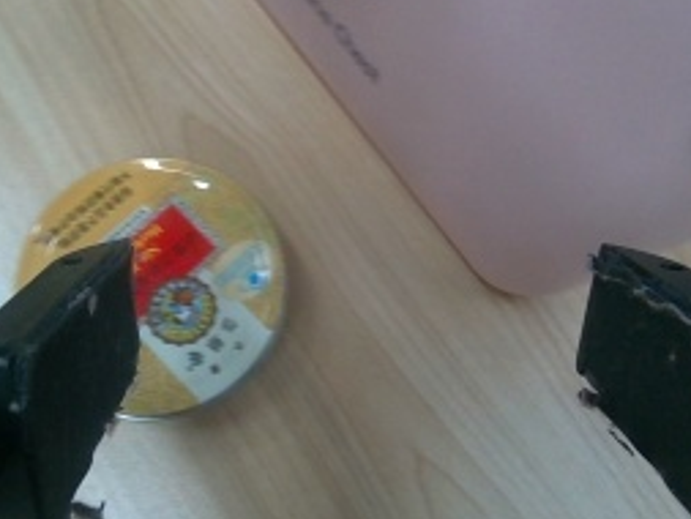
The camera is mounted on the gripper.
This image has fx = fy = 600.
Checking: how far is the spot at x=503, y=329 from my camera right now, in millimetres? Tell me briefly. Measured from the camera, the spot at x=503, y=329 is 188 mm away.
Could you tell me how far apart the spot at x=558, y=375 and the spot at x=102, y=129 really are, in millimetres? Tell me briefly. The distance separating the spot at x=558, y=375 and the spot at x=102, y=129 is roughly 162 mm.
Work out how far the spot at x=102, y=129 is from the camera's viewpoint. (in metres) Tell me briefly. Measured from the camera, the spot at x=102, y=129 is 0.186 m away.
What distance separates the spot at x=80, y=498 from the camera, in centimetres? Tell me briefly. From the viewpoint of this photo, the spot at x=80, y=498 is 15.5 cm away.
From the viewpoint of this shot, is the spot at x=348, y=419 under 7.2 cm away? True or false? false
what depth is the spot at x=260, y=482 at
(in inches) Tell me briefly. The spot at x=260, y=482 is at a depth of 6.5 in.
